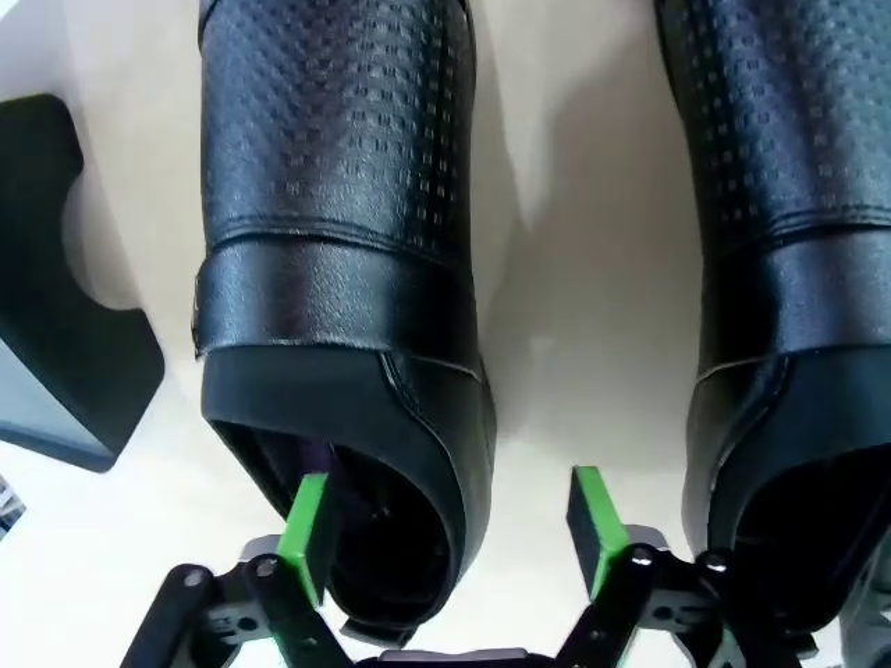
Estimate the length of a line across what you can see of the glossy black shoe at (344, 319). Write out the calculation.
Real size ≈ 7.6 cm
Endpoints: (195, 327), (474, 313)
Apparent size = √((474 - 195)² + (327 - 313)²) = 279 px
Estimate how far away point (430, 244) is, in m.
0.12
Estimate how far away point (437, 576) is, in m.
0.15
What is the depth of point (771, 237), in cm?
9.1
